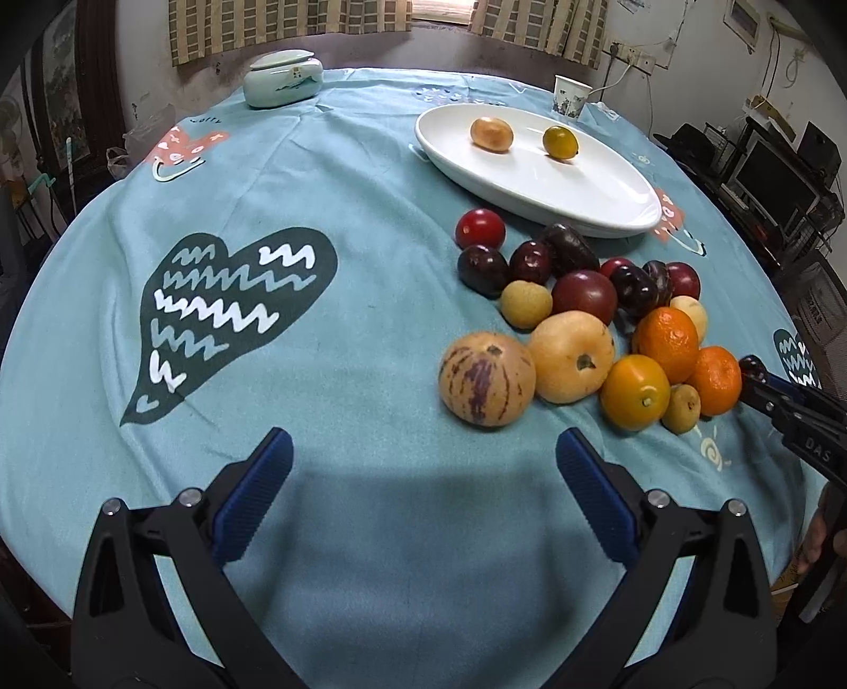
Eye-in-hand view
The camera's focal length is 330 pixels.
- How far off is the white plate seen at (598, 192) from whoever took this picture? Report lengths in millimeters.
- 279 mm.
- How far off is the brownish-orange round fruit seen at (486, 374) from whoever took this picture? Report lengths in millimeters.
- 119 mm.
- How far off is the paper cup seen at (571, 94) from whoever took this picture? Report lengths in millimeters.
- 415 mm.
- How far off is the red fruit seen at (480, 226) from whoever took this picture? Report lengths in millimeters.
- 187 mm.
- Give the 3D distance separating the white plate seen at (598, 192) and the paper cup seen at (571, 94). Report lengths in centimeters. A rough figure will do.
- 32 cm.
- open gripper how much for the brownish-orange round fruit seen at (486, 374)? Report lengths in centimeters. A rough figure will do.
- 4 cm.
